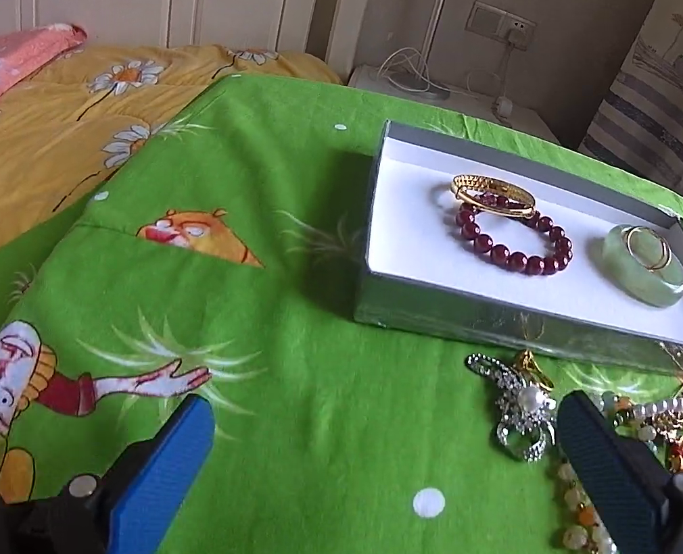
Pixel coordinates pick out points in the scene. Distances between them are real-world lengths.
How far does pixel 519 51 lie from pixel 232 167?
3.228ft

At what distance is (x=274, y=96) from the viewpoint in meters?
0.368

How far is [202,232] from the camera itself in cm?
22.1

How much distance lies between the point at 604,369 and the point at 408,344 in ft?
0.376

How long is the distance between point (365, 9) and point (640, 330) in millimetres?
989

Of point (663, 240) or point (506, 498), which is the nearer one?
point (506, 498)

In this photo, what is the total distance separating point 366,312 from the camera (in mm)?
185

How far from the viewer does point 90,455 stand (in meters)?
0.127

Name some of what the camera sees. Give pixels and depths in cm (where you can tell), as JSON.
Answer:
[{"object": "dark red bead bracelet", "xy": [515, 241]}, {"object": "gold bangle", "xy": [491, 192]}, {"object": "jade bangle", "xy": [644, 269]}, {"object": "shallow silver box", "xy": [529, 325], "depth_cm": 17.6}, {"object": "rhinestone brooch", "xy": [515, 400], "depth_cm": 16.5}, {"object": "yellow quilt", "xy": [3, 140]}]

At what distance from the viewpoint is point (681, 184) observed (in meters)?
0.574

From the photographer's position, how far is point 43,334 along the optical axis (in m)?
0.158

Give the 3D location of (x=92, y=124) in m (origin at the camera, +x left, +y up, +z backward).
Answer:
(0.463, 0.275, -0.629)

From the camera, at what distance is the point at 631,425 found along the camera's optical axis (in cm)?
16.5

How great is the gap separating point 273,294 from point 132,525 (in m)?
0.139

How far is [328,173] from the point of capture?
28.1 centimetres

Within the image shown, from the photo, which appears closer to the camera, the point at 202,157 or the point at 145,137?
the point at 202,157

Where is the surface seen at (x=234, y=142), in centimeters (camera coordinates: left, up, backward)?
(8.0, 9.8, -29.1)

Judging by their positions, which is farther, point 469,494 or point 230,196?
point 230,196
